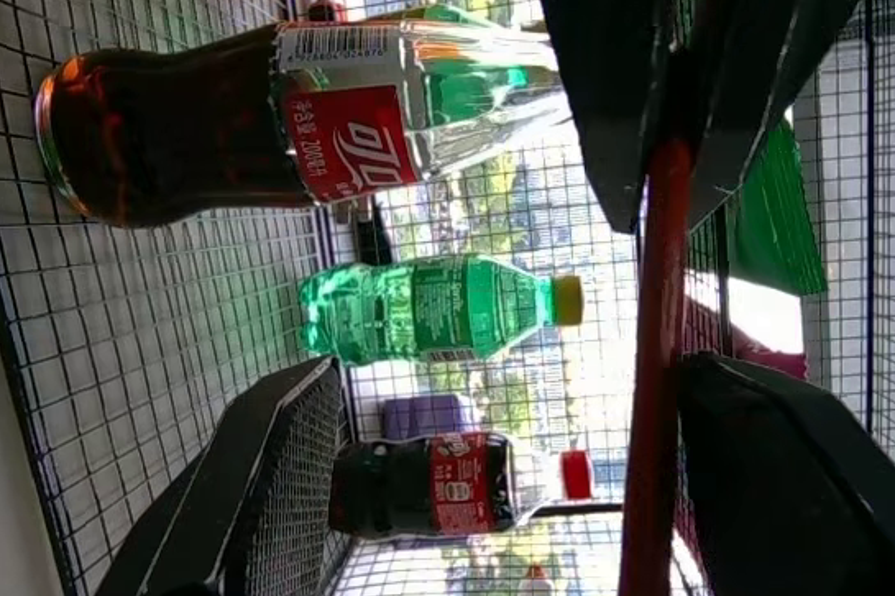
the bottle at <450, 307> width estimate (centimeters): 6
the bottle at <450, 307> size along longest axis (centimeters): 16
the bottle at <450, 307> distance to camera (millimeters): 352
